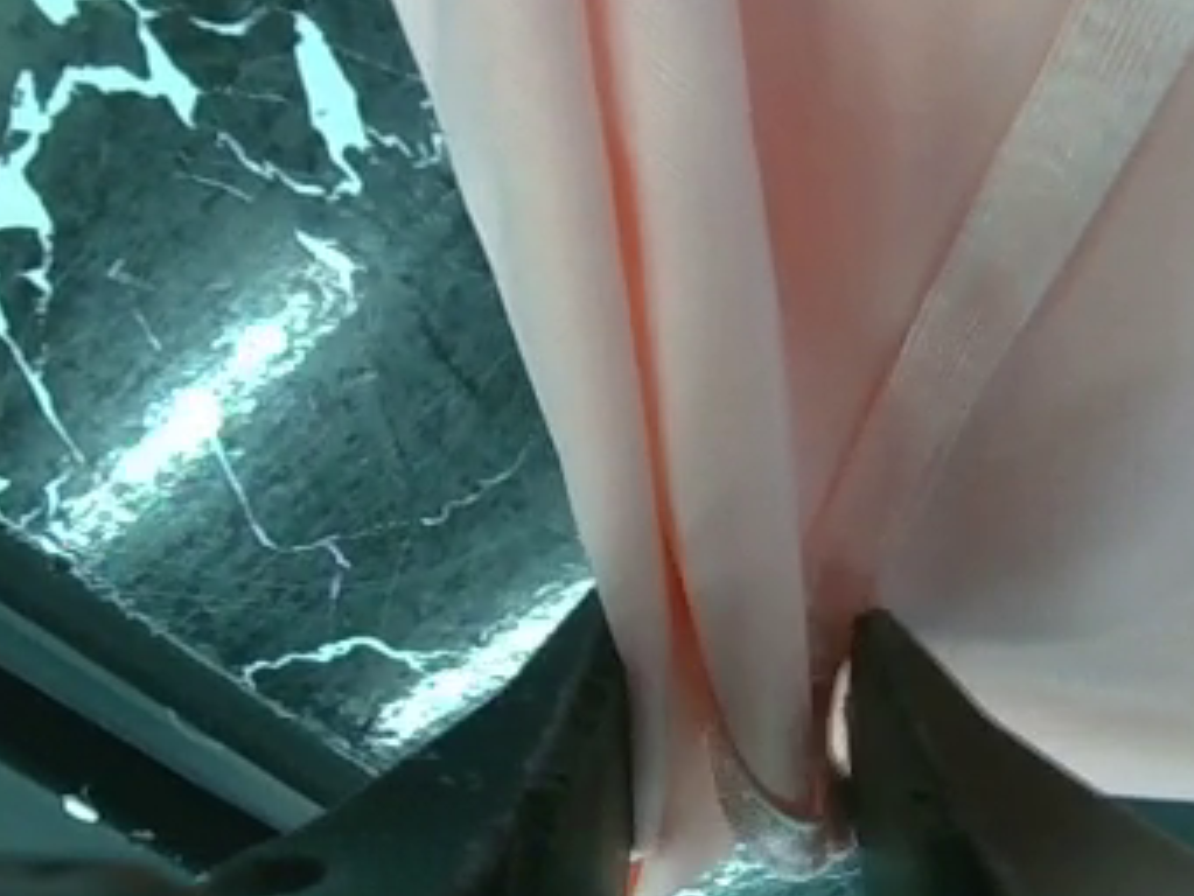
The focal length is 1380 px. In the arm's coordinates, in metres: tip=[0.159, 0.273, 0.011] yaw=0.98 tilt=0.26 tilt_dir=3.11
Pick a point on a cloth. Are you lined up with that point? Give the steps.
Cloth: at (1157, 124)
Where the gripper would land: (740, 631)
Offset right in the picture ≈ 0.035 m
Offset up in the picture ≈ 0.059 m
Picture right, in the arm's axes = (cos(yaw), sin(yaw)) = (cos(0.98), sin(0.98)) = (0.557, 0.830)
Picture up, in the arm's axes = (-sin(yaw), cos(yaw)) = (-0.830, 0.557)
Move = offset right × picture right + offset up × picture up = 0.035 × (0.557, 0.830) + 0.059 × (-0.830, 0.557) = (-0.029, 0.062) m
New position = tip + move = (0.159, 0.273) + (-0.029, 0.062) = (0.130, 0.335) m
Distance to move = √((-0.029)² + 0.062²) = 0.068 m
Lined up (within 0.02 m)? 0.068 ≥ 0.02, so no
